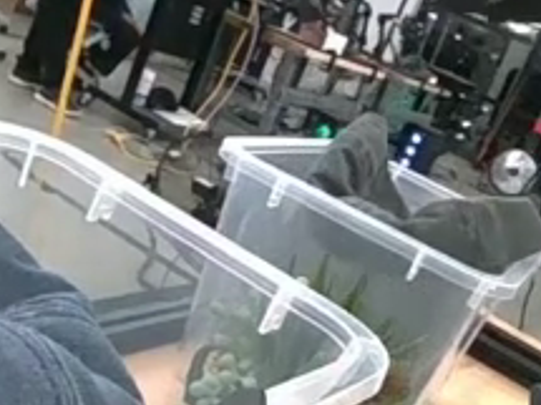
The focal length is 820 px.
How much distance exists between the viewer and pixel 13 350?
0.502 ft

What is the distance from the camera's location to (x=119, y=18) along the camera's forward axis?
512.5cm

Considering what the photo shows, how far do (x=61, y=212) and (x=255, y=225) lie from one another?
0.656 feet

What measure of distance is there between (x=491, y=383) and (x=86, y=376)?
0.611m

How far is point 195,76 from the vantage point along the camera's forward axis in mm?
5105

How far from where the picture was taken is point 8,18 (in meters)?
5.566

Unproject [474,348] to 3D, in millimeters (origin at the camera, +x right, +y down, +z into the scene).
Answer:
(204, 146, 798)

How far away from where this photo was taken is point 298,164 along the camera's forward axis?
1.809 feet

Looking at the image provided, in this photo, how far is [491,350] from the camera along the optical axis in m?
0.787

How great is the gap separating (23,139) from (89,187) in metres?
0.032

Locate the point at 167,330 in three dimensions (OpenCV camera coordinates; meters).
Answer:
(-0.036, 0.046, 0.288)

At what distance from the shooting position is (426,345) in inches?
17.84

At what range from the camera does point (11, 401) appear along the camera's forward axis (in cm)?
14.4

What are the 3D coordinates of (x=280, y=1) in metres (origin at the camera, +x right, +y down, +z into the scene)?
(0.074, -1.289, 5.400)

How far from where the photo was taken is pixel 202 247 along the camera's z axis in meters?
0.288
